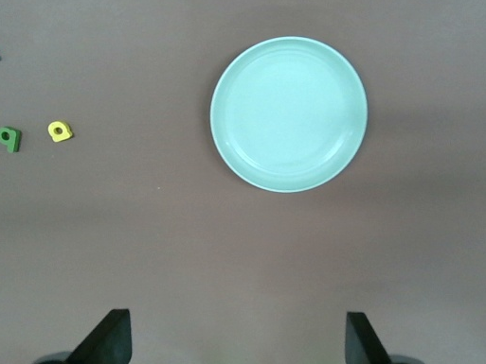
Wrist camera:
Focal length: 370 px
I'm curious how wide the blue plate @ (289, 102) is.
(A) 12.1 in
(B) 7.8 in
B
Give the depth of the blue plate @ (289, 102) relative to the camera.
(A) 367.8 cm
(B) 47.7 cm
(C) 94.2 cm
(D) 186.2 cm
B
